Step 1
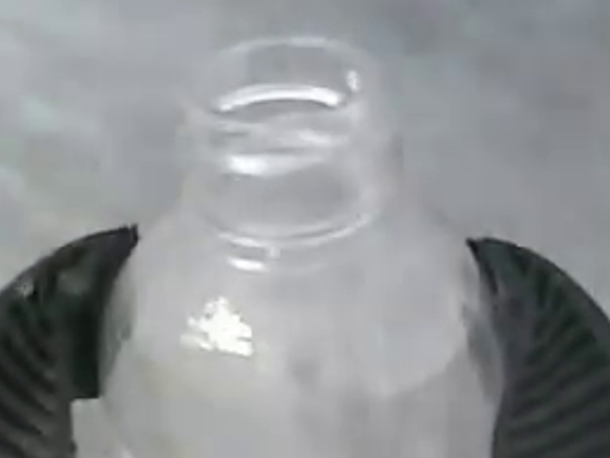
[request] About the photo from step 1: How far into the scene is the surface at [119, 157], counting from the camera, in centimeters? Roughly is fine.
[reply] 24 centimetres.
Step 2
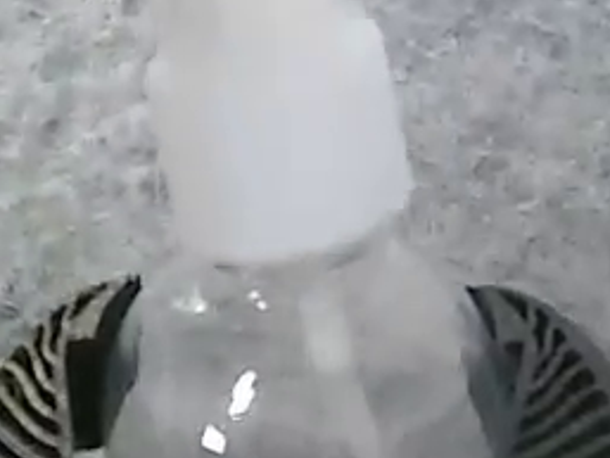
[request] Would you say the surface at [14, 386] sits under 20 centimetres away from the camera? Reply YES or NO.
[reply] YES.
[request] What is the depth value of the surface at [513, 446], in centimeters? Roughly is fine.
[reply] 10 centimetres.
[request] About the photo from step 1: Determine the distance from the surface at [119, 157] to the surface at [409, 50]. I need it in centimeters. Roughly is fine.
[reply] 7 centimetres.
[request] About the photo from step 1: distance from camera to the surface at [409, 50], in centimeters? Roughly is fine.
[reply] 24 centimetres.
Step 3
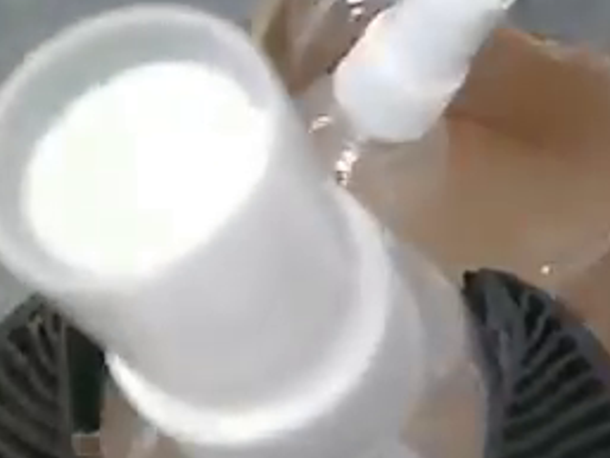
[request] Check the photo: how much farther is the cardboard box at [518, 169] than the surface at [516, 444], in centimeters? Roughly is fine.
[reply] 32 centimetres.
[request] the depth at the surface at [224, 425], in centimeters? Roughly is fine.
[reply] 11 centimetres.
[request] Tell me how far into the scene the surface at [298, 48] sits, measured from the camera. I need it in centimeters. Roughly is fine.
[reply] 38 centimetres.
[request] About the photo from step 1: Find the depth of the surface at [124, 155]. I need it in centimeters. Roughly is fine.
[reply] 24 centimetres.
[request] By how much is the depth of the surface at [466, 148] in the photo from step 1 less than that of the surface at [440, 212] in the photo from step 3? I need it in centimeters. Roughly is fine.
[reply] 16 centimetres.
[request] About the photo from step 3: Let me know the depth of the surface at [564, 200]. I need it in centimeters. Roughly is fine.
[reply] 41 centimetres.
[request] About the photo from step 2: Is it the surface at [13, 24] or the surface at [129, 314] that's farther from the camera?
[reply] The surface at [13, 24].
